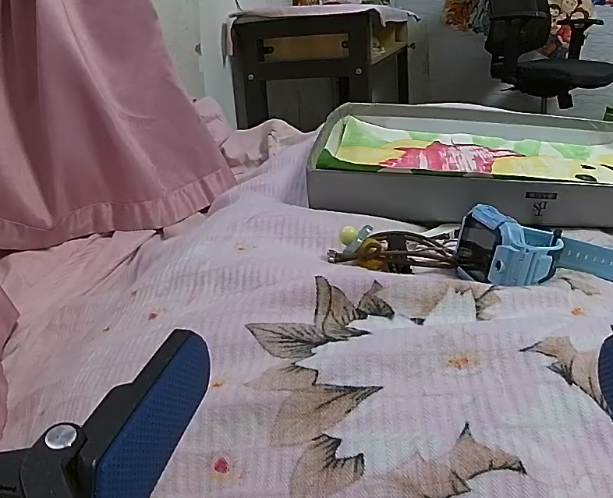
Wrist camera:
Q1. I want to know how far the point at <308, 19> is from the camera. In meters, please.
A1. 1.108 meters.

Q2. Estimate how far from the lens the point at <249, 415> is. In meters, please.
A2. 0.177 meters from the camera.

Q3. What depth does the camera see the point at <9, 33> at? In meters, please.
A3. The point at <9, 33> sits about 0.478 meters away.

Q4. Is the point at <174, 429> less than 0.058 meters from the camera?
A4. No.

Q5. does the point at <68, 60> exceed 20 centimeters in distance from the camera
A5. Yes.

